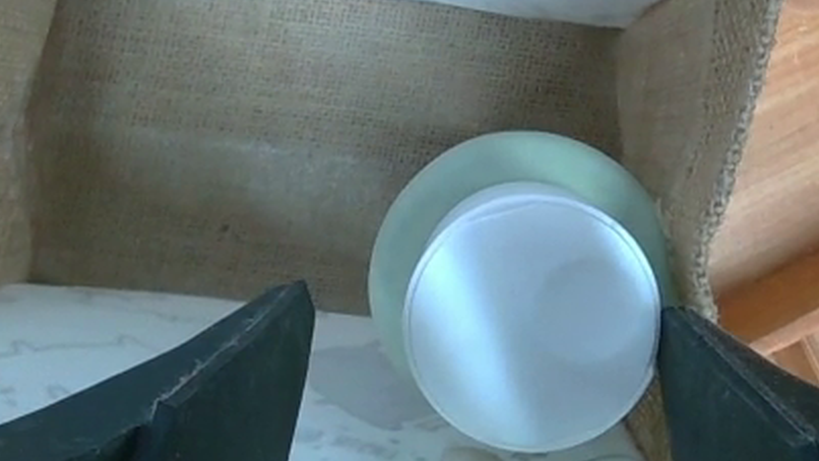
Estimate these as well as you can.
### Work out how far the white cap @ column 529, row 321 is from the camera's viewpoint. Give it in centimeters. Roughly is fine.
13 cm.

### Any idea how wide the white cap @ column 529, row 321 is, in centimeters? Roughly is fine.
4 cm.

